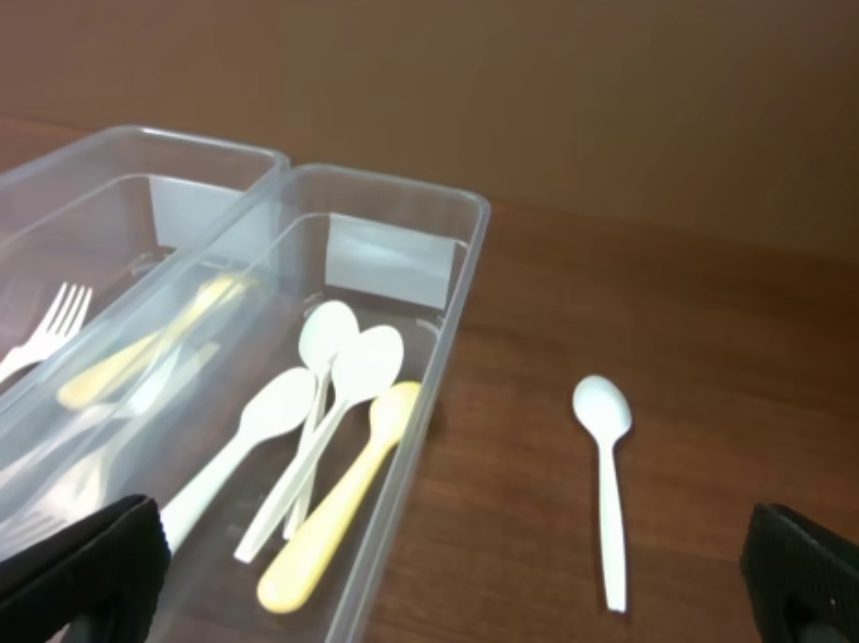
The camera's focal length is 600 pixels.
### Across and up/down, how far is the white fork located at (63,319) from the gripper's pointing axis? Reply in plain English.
The sideways and vertical offset from the gripper's axis to the white fork located at (63,319) is 25.3 centimetres left and 9.4 centimetres down.

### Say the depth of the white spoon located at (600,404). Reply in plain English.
The depth is 37.9 centimetres.

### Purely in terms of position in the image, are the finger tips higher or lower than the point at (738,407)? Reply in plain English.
In the image, the finger tips appear lower than the point at (738,407).

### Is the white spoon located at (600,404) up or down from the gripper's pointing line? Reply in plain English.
In the tool frame, pointing straight at the white spoon located at (600,404) requires the gripper to move down.

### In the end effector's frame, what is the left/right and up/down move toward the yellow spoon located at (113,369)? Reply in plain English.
To center the yellow spoon located at (113,369) on the tool axis, the gripper moves 18.1 centimetres left and 8.9 centimetres down.

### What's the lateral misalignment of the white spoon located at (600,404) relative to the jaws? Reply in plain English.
For the white spoon located at (600,404): 9.1 centimetres right.

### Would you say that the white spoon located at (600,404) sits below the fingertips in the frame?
No.

